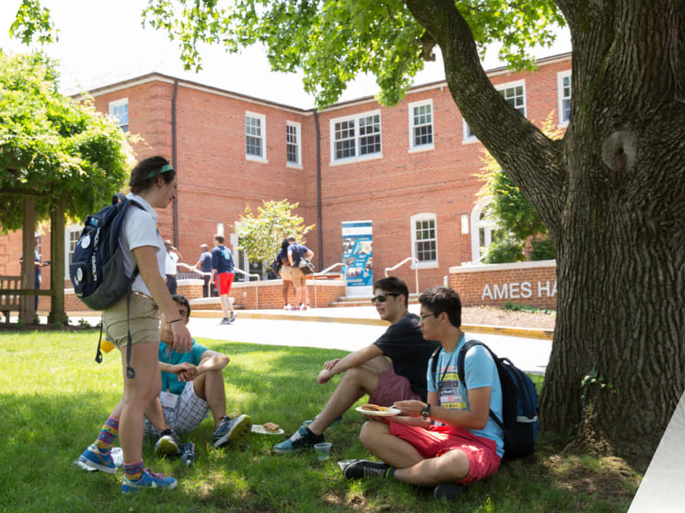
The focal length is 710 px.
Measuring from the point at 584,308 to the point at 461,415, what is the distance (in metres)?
1.48

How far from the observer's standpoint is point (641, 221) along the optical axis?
4684mm

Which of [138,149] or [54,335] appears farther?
[138,149]

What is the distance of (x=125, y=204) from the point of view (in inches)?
154

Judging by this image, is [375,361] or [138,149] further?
[138,149]

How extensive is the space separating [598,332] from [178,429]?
3.04 meters

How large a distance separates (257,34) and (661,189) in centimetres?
637

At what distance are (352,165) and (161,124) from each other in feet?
23.9

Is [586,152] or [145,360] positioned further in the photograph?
[586,152]

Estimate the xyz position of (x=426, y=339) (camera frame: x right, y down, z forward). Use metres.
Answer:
(0.53, 0.52, 4.48)

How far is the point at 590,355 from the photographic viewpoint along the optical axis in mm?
4907

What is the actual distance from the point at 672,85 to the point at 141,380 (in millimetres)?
3837

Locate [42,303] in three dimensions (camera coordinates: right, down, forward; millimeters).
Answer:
(-10337, 1611, 24785)

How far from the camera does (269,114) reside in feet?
90.0

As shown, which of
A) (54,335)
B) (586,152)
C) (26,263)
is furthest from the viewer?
(26,263)

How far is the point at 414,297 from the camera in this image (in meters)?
22.6

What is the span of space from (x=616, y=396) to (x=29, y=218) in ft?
41.3

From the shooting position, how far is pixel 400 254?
83.9 feet

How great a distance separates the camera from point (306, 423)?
522cm

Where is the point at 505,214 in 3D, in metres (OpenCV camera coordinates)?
(4.03, -1.05, 17.59)

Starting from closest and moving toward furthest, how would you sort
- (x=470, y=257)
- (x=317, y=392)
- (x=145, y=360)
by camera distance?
(x=145, y=360), (x=317, y=392), (x=470, y=257)

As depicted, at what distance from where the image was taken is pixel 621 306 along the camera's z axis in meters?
4.78

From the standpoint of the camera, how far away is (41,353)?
9.64 meters
